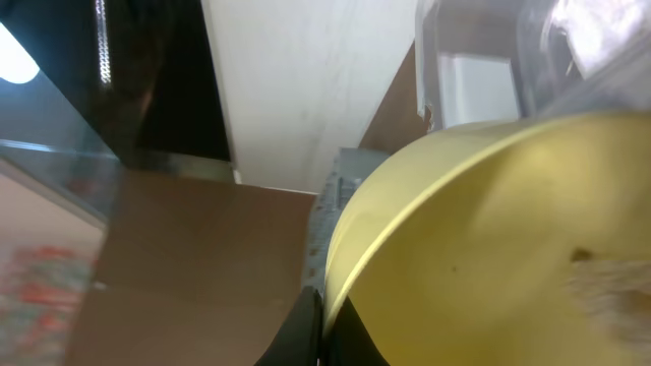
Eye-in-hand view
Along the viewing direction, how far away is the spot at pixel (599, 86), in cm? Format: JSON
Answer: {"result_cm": 17.1}
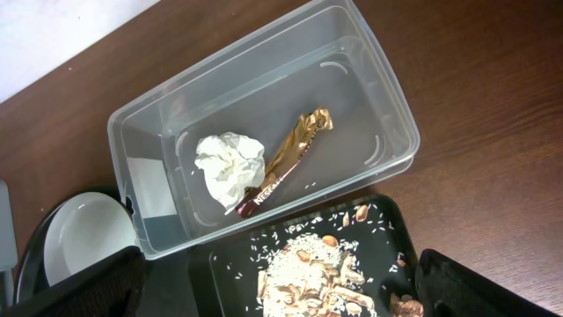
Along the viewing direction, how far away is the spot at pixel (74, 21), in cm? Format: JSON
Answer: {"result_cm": 46.9}
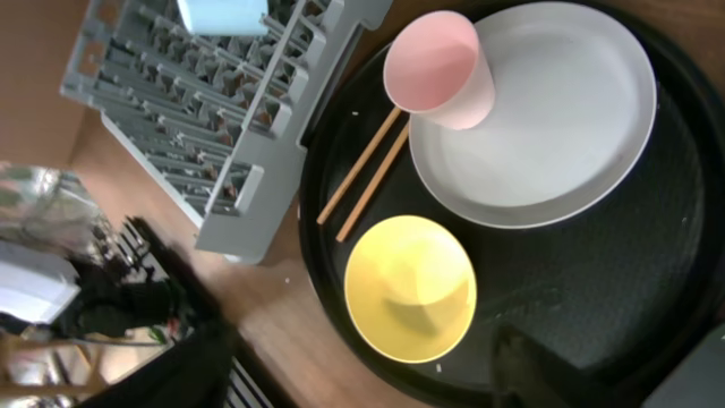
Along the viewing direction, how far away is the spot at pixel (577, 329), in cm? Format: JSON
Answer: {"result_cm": 27.8}
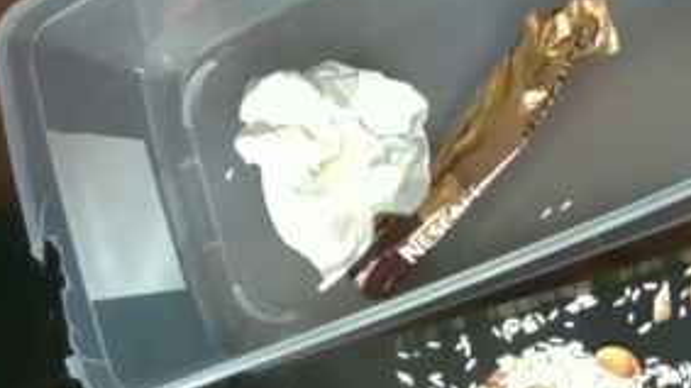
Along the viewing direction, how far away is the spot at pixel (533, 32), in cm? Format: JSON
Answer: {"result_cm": 34.7}
